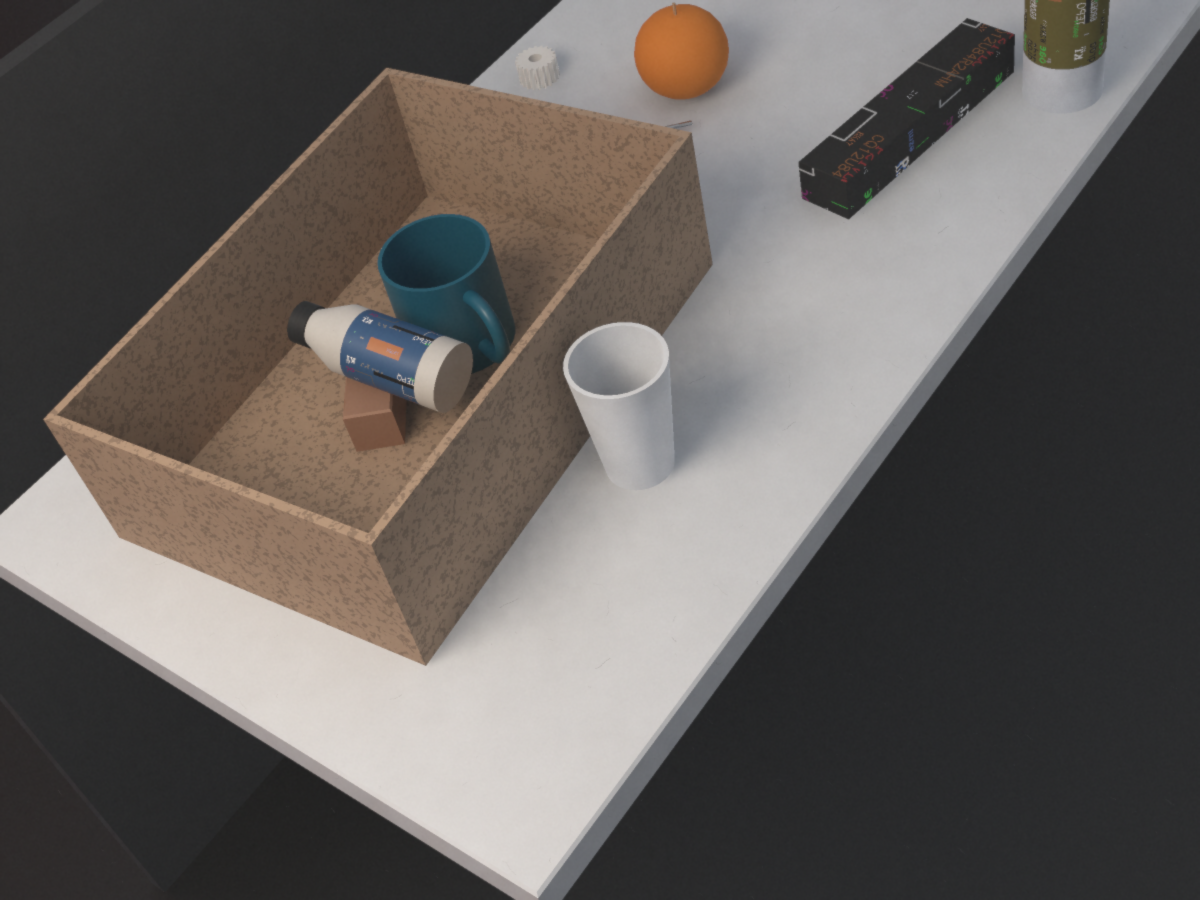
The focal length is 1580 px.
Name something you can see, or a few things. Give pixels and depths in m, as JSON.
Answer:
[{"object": "mug", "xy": [458, 301], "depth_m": 1.071}, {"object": "box", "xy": [906, 118], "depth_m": 1.172}]

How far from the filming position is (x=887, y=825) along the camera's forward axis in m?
1.616

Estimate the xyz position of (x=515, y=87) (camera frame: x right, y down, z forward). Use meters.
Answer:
(-0.072, -0.308, 1.348)

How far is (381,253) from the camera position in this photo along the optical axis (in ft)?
3.592

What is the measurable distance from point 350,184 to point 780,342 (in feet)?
1.128

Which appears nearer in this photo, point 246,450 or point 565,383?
point 565,383

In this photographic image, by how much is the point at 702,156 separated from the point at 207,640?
537 millimetres

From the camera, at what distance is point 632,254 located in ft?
3.426

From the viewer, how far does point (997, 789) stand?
5.319ft

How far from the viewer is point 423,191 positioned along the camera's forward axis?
125.8 cm

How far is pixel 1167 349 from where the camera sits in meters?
1.974

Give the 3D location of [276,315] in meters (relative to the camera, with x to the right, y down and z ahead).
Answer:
(-0.234, -0.097, 1.145)

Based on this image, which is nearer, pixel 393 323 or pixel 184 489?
pixel 184 489

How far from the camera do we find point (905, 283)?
110.9 cm

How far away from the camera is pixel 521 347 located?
95.8cm

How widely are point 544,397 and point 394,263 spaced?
18.8cm

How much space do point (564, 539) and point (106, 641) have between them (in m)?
0.315

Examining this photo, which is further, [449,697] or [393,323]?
[393,323]
